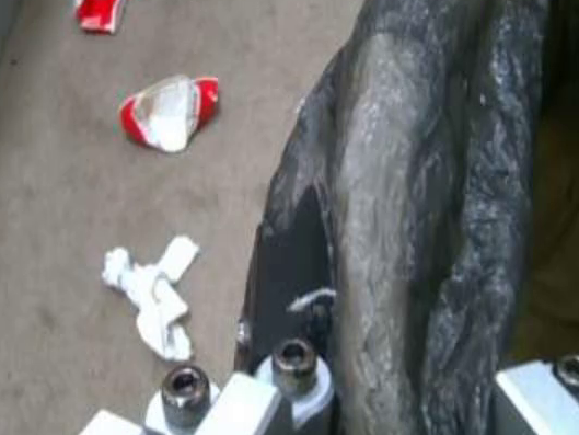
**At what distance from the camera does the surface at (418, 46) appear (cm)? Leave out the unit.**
12

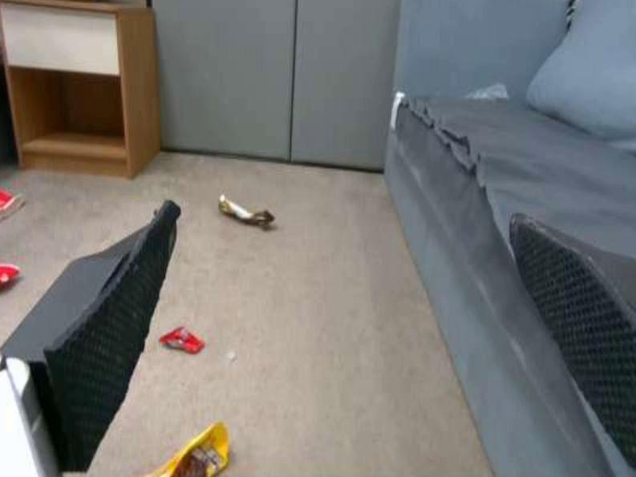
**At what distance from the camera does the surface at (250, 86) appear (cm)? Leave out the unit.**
153

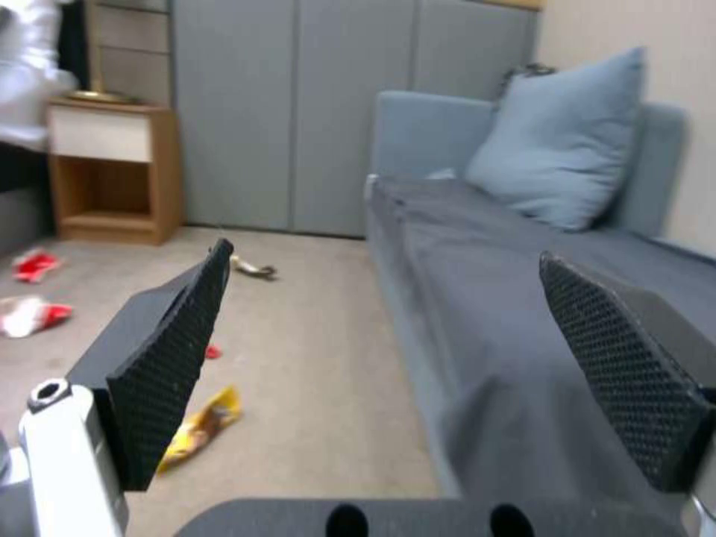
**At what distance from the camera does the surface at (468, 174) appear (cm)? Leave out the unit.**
142

